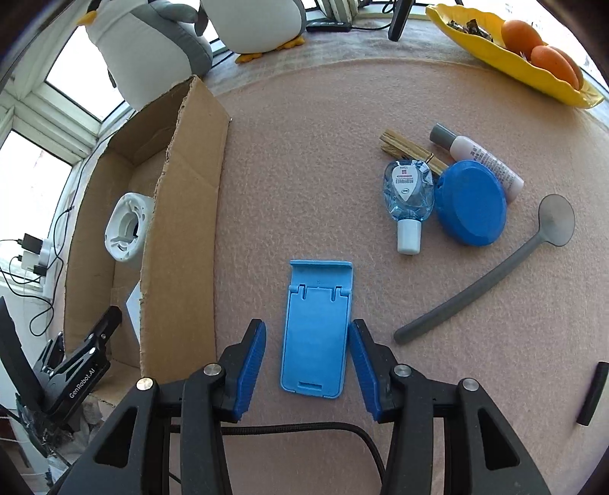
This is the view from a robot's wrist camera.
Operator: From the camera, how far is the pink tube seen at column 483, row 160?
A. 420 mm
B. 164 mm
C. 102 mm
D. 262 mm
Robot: C
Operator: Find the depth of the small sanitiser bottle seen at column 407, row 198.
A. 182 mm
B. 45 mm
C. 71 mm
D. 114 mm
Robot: D
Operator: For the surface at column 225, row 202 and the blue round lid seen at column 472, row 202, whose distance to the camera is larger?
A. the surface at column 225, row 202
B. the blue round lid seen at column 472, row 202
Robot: A
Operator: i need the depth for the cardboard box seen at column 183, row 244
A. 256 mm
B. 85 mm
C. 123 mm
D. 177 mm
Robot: C
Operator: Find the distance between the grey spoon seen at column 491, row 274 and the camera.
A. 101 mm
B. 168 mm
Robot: A
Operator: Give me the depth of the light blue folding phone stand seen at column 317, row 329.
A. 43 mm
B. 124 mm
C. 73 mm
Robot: B
